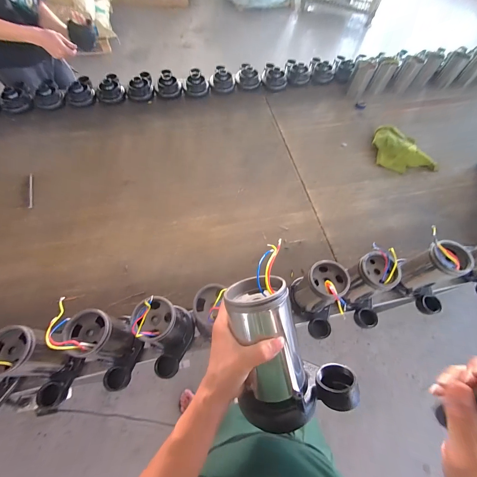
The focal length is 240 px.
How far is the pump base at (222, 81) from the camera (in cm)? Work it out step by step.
Opposite edges: (222, 65), (222, 94)
Real size ≈ 13.6 cm
Size in the image = 94 − 65 = 29 px
Distance from the camera = focal length × real size / size in the image = 240 × 13.6 / 29 = 112.6 cm
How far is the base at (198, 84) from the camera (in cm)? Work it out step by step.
Opposite edges: (196, 68), (196, 98)
Real size ≈ 14.0 cm
Size in the image = 98 − 68 = 30 px
Distance from the camera = focal length × real size / size in the image = 240 × 14.0 / 30 = 112.0 cm
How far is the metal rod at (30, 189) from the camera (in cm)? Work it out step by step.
Opposite edges: (31, 173), (30, 208)
Real size ≈ 12.2 cm
Size in the image = √((31 − 30)² + (208 − 173)²) = 35 px
Distance from the camera = focal length × real size / size in the image = 240 × 12.2 / 35 = 83.7 cm
